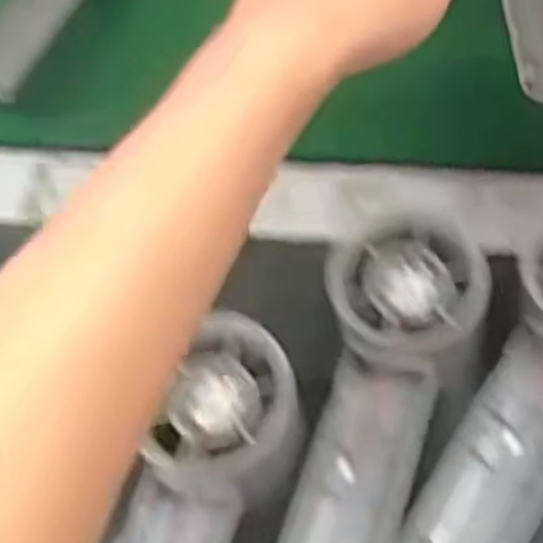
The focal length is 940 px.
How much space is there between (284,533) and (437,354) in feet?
0.266

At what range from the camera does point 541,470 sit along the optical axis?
330mm

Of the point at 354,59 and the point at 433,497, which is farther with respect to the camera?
the point at 433,497

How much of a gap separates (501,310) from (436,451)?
58 mm

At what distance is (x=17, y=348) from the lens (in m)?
0.221

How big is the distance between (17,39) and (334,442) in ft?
0.875

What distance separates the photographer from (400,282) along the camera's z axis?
1.170 feet

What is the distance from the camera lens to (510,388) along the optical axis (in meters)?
0.351

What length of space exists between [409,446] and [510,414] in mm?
40

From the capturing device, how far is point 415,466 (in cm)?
33.7

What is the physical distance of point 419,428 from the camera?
0.342m

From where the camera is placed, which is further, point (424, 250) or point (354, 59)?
point (424, 250)

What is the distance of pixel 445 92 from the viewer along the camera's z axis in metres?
0.435

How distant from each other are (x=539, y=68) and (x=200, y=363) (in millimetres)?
169

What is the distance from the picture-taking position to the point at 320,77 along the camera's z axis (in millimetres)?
261

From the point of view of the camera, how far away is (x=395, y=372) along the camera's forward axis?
1.152 ft

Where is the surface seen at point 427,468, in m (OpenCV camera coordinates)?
(0.055, 0.069, 0.338)

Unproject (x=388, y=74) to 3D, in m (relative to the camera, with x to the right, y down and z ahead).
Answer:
(0.055, -0.093, 0.438)

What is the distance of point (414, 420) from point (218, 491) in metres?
0.073

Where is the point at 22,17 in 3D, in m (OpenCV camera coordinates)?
(-0.125, -0.128, 0.478)
